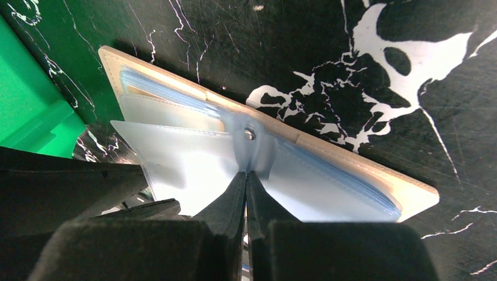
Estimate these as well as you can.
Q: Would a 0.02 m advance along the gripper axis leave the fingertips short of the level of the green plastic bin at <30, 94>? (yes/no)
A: yes
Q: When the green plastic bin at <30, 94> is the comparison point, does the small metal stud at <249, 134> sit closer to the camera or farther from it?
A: closer
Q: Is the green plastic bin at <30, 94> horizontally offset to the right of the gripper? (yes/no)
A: no
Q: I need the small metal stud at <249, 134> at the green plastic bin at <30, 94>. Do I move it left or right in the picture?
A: left
